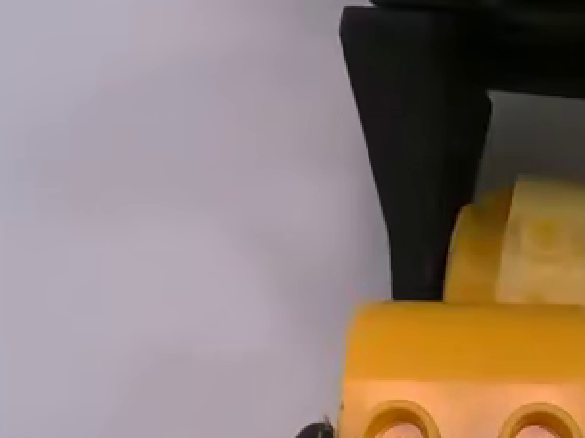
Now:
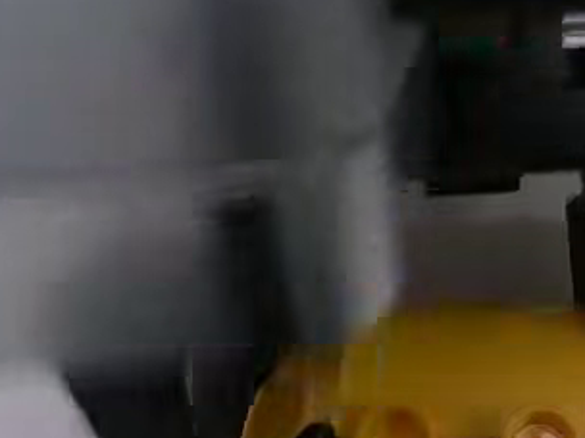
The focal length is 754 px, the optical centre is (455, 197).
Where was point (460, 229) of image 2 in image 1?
out of view
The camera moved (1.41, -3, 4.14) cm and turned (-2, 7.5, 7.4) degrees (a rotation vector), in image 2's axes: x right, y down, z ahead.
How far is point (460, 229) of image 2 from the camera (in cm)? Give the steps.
In image 1: out of view, so can't triangulate
Depth by eye ≈ 16.9 cm
